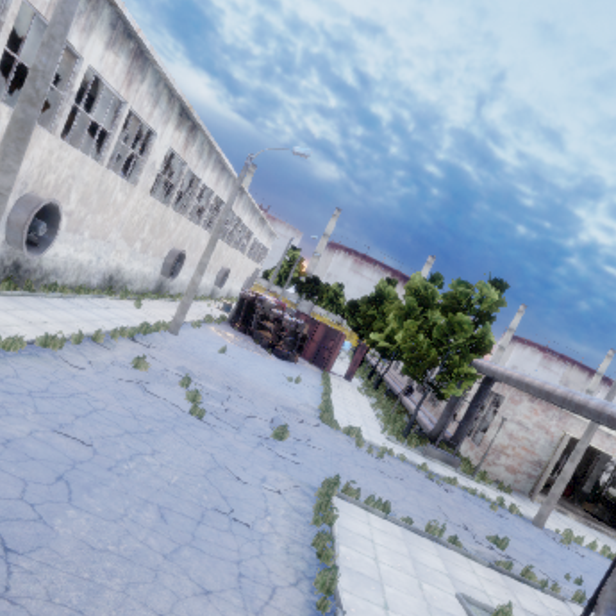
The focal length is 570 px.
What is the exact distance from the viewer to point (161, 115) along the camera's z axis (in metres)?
28.0

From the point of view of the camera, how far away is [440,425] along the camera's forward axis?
89.5 ft

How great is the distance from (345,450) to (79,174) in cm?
1431

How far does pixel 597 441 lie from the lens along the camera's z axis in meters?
29.0

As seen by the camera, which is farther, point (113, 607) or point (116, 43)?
point (116, 43)

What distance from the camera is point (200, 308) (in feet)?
148

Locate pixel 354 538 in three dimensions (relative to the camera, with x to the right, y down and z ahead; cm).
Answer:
(105, 520, 1214)

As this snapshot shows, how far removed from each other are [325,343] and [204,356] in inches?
718

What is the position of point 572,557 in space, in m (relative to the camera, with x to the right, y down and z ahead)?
(10.00, 9.44, 19.86)

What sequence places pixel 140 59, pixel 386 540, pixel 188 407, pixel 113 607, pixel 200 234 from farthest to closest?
pixel 200 234 > pixel 140 59 > pixel 188 407 > pixel 386 540 > pixel 113 607

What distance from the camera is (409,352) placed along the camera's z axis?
28199 millimetres

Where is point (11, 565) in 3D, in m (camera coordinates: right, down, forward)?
(-3.50, 3.06, 6.53)

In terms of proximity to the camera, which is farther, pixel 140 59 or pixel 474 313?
pixel 474 313

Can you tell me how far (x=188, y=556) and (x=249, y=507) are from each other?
2.93 m

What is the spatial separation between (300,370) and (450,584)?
24982mm

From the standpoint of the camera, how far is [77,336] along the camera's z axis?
17.7 meters

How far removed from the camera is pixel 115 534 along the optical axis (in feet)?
26.7

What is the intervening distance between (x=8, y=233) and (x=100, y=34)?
281 inches

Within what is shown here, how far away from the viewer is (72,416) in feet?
39.1

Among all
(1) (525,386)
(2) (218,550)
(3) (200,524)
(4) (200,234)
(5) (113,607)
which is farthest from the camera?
(4) (200,234)

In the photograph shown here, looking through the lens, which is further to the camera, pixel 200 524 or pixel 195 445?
pixel 195 445

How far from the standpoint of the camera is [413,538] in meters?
13.9

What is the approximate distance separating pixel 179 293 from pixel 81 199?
1943 cm
